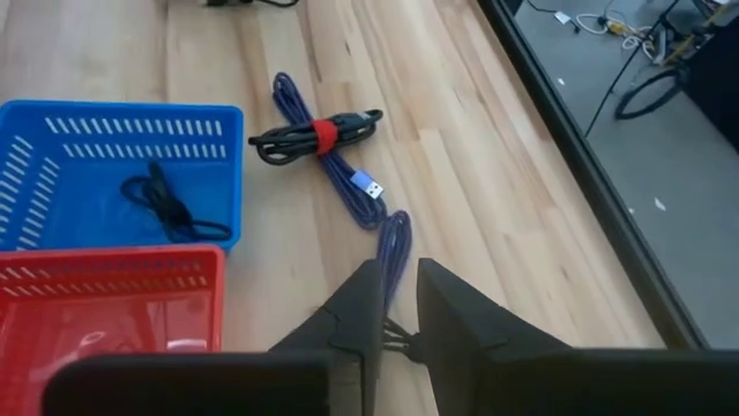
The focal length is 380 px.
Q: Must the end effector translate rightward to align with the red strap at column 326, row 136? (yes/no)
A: No
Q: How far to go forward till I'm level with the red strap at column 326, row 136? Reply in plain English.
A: Projected onto the approach axis, the distance from the fingertips to the red strap at column 326, row 136 comes to 0.215 metres.
